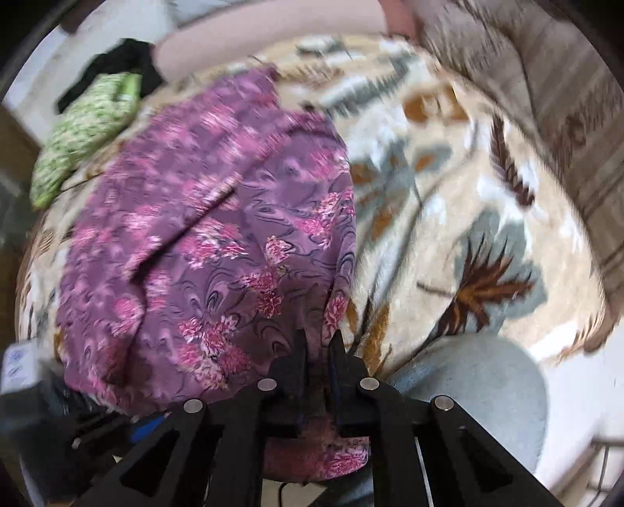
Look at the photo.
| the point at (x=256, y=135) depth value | 23.1 cm |
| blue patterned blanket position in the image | not visible |
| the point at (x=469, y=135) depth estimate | 20.6 cm |
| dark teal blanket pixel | dark teal blanket not found |
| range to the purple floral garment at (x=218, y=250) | 19.6 cm |
